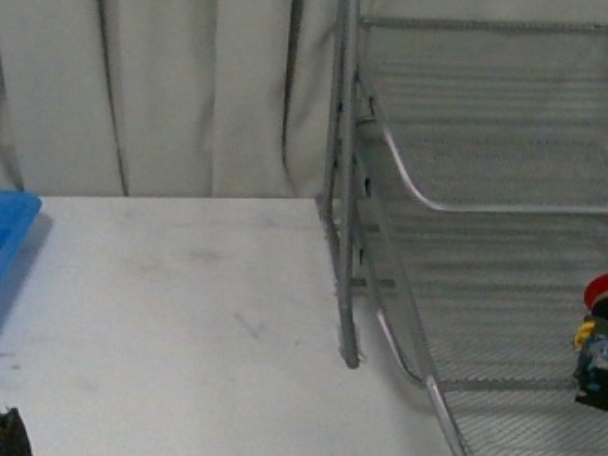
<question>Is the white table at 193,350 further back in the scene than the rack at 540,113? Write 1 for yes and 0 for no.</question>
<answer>0</answer>
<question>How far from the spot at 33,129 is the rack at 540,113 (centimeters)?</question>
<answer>46.1 cm</answer>
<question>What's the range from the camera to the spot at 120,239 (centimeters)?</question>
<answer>67.7 cm</answer>
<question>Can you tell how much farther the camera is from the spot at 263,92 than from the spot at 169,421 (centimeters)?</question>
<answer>20.3 cm</answer>
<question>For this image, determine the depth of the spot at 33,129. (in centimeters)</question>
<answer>66.4 cm</answer>
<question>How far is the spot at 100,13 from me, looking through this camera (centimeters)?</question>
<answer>63.0 cm</answer>
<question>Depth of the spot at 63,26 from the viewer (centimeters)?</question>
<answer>61.9 cm</answer>
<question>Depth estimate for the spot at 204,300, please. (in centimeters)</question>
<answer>58.2 cm</answer>
